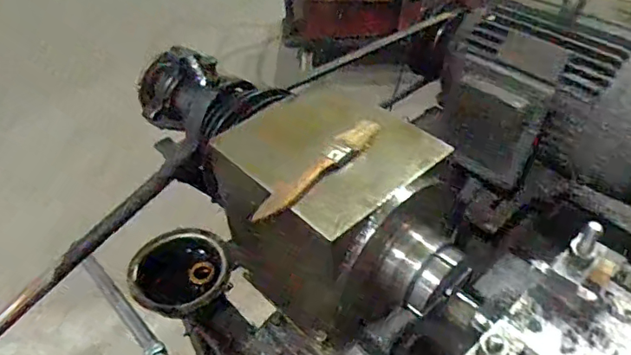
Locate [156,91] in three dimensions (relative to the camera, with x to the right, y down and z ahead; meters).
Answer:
(-0.204, -0.110, 0.668)

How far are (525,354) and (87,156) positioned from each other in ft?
1.484

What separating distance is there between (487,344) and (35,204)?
42.1cm

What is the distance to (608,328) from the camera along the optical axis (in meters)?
0.447

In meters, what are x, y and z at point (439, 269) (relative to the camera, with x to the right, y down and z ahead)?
(0.103, 0.077, 0.435)

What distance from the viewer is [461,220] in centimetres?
66.3

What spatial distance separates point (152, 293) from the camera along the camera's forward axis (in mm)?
686

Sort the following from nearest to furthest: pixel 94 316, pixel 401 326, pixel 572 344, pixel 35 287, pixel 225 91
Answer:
pixel 572 344, pixel 35 287, pixel 401 326, pixel 225 91, pixel 94 316

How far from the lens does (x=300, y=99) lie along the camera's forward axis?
0.584 m

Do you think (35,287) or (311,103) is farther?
(311,103)

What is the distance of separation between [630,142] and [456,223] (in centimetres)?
21.7

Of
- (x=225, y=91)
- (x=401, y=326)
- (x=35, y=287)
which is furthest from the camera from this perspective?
(x=225, y=91)

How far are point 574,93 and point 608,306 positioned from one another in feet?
0.824

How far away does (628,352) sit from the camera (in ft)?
1.408

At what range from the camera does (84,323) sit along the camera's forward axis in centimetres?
137.9

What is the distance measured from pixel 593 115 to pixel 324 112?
0.307 metres

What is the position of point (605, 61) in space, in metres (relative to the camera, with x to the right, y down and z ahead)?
(0.337, -0.135, 0.606)

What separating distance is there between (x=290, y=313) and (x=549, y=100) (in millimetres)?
409

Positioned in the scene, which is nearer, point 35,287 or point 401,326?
point 35,287

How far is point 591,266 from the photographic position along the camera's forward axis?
1.458 ft

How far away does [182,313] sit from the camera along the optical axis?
68.5 centimetres

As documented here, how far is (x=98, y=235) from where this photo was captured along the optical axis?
20.73 inches
